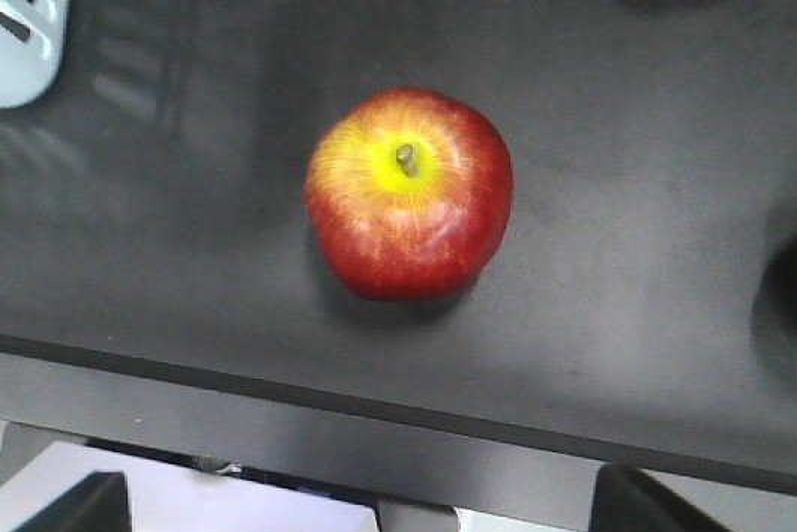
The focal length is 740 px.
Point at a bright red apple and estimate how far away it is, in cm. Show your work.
Location: (409, 173)
Endpoints: (409, 87), (409, 298)
Span in pixels = 298 − 87 = 211 px
True span ≈ 7.3 cm
Distance = focal length × true span / span in pixels = 740 × 7.3 / 211 = 25.6 cm
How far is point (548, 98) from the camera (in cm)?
32.5
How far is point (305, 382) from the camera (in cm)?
33.3
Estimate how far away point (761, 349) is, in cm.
30.8
